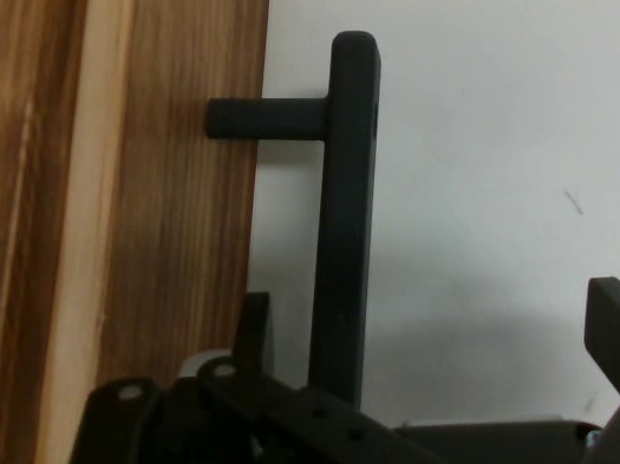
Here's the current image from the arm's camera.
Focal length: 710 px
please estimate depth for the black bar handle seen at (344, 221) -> About 21.5 cm.
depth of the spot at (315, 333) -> About 21.6 cm.
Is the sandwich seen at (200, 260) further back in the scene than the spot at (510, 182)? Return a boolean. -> I don't see a sandwich.
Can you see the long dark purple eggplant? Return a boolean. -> False
